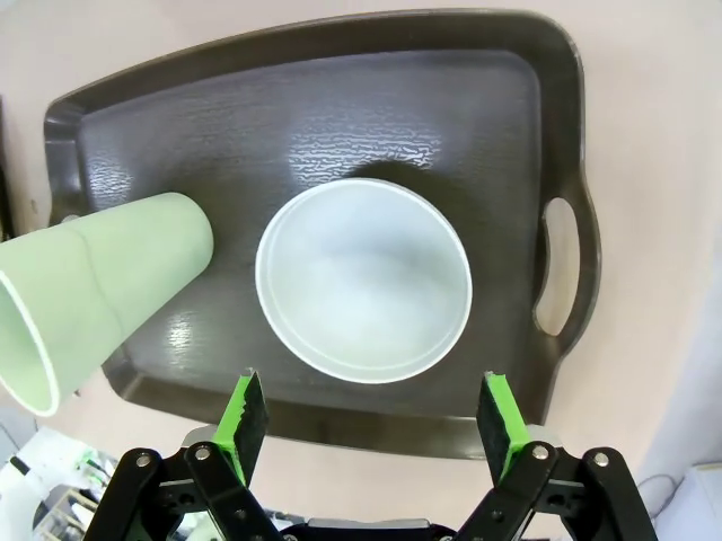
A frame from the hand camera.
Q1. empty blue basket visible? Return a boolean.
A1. False

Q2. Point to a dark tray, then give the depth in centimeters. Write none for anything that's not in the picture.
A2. <339, 125>, 22.9 centimeters

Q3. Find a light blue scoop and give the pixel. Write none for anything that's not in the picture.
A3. none

